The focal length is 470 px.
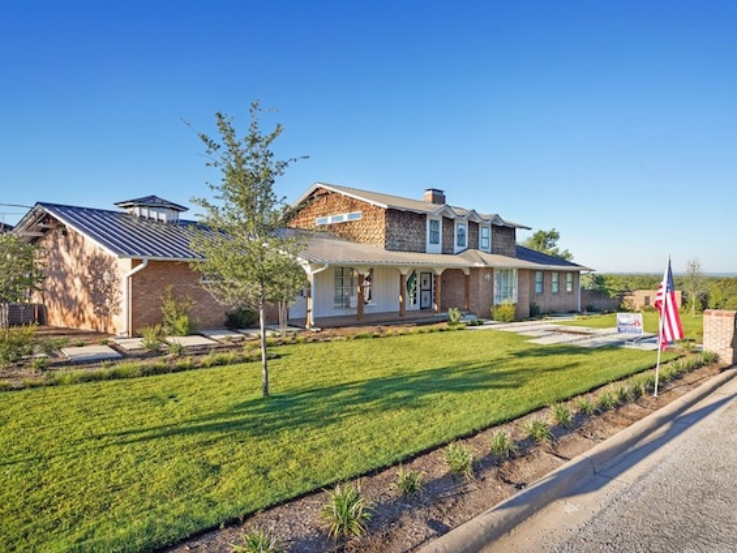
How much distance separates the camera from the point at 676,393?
27.3ft

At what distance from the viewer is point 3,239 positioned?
1335 cm

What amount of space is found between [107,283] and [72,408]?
9742mm

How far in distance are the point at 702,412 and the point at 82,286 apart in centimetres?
1789

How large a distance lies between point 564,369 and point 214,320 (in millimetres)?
10994

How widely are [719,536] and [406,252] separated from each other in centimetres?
1895

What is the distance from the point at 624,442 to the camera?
5.88m

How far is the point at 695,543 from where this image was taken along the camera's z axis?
3.75 metres

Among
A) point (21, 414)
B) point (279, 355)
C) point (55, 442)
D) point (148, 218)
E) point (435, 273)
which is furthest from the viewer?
point (435, 273)

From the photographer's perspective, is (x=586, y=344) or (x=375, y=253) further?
(x=375, y=253)

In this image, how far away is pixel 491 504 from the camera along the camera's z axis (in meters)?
4.17

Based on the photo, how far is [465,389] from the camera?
7992 mm

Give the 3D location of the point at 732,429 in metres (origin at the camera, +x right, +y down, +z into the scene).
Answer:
(5.40, 2.28, 6.68)

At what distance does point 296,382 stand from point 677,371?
317 inches

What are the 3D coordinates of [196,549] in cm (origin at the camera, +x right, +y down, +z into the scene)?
(-124, 198, 342)

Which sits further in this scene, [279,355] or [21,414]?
[279,355]

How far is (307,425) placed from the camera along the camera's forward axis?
19.8 ft

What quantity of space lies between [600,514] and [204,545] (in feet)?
11.3

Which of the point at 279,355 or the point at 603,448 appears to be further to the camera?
the point at 279,355

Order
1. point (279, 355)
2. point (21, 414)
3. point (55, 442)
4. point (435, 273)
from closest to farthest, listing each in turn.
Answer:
point (55, 442) < point (21, 414) < point (279, 355) < point (435, 273)

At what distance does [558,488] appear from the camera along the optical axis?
4.60 meters

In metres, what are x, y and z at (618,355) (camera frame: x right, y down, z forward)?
(6.48, 2.04, 11.76)

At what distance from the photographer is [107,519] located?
3.77 m
